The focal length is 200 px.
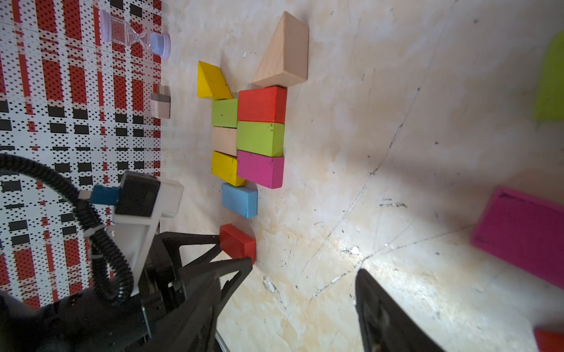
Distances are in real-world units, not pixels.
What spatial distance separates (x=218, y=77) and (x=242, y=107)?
0.249ft

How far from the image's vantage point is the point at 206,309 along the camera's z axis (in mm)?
85

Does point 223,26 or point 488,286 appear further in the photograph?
point 223,26

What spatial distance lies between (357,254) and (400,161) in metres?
0.07

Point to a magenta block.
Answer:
[519, 231]

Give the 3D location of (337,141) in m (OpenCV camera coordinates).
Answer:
(0.042, -0.023, 0.156)

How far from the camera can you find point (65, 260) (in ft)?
1.56

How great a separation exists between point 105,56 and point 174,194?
0.46m

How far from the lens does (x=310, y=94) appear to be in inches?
6.70

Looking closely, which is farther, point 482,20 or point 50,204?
point 50,204

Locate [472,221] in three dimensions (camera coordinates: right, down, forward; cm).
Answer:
(10.0, 2.4, 10.4)

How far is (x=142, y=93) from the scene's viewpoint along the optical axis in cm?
49.4

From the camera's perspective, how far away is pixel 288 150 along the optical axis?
0.627 feet

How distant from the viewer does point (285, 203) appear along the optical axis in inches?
7.80

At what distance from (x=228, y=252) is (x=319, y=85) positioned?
8.28 inches

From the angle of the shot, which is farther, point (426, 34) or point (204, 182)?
point (204, 182)

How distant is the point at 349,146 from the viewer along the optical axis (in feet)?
0.49

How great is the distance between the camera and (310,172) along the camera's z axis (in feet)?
0.58
